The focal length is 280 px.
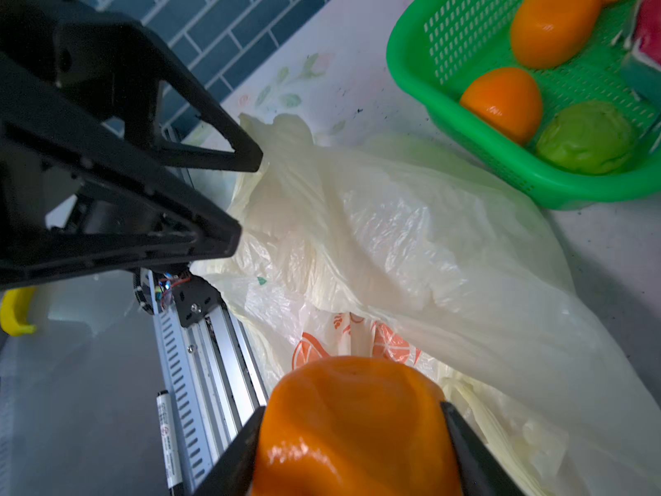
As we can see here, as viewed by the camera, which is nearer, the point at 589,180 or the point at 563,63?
the point at 589,180

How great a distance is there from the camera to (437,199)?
176 mm

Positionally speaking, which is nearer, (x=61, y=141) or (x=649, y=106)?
(x=61, y=141)

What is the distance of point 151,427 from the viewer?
1.249ft

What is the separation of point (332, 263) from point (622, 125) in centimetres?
24.3

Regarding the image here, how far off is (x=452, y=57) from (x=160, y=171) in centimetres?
35.1

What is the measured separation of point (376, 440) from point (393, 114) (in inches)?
15.11

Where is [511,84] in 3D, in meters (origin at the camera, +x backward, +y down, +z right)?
(-0.242, -0.135, 0.161)

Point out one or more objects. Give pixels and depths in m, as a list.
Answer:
- orange (353, 429): 0.071 m

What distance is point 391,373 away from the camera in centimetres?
8.8

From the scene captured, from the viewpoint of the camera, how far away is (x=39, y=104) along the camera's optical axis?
0.069 meters

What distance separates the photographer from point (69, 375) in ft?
1.600

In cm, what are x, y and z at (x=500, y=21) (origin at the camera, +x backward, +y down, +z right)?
(-31.9, -24.4, 19.6)

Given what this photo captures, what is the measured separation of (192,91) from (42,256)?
9.3cm

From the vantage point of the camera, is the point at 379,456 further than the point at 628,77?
No

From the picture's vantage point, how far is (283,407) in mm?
76

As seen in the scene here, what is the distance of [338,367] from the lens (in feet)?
0.294

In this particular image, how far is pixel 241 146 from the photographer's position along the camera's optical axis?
0.165m
